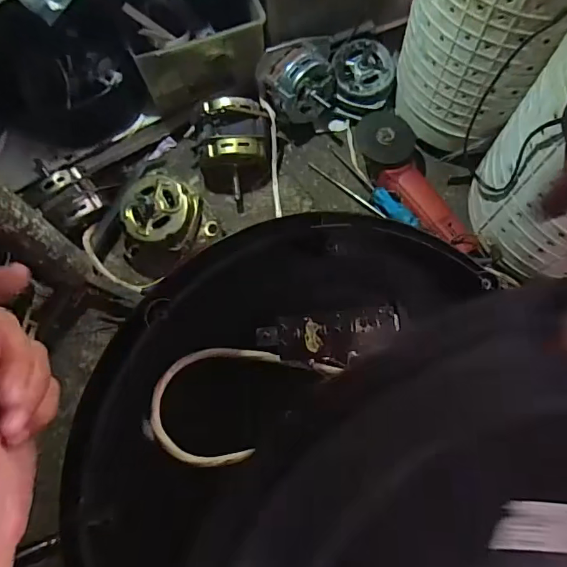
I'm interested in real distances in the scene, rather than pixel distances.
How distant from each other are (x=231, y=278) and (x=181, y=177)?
1.937 feet

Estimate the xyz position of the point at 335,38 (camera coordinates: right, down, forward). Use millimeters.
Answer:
(96, -447, 840)

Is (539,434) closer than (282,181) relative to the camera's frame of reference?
Yes

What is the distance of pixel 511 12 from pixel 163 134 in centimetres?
59.1

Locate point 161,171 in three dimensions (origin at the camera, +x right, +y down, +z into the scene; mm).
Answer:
(-213, -202, 841)

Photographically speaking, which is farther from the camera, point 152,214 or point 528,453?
point 152,214

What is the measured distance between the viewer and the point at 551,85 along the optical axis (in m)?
0.518

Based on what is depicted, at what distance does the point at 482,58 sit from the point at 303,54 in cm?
28.2

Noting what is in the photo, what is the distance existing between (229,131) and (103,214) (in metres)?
0.255

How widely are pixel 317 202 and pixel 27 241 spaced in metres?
0.463

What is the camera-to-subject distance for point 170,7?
74.8 cm

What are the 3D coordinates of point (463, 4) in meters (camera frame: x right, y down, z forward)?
(0.229, -0.355, 0.579)

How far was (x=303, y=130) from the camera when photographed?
878mm

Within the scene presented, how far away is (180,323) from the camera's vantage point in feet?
0.965

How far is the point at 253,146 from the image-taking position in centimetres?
78.2

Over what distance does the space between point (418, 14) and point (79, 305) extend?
27.04 inches

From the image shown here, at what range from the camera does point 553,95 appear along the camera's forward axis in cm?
51.4

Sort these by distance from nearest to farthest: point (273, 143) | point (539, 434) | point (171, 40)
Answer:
point (539, 434) < point (171, 40) < point (273, 143)

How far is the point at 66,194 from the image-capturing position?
29.42 inches

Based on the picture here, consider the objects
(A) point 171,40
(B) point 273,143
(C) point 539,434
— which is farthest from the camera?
(B) point 273,143

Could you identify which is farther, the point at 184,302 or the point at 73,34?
the point at 73,34

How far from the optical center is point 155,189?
0.757 meters

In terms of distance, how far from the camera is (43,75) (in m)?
0.730
